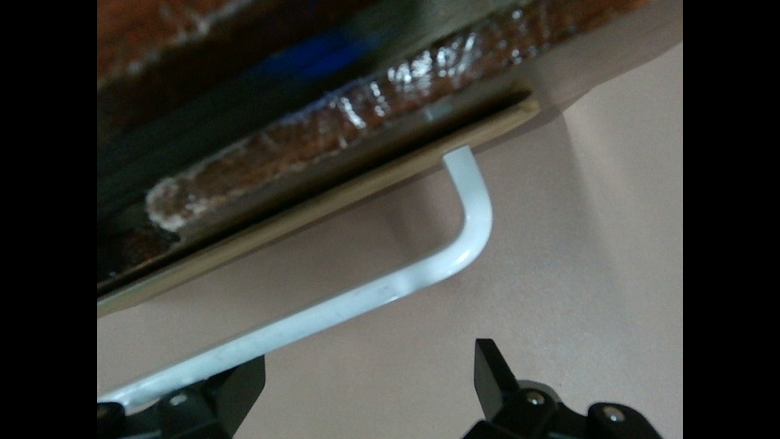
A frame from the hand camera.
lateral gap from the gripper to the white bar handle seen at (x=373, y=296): 0.5 cm right
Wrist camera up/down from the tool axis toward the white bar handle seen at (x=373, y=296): up
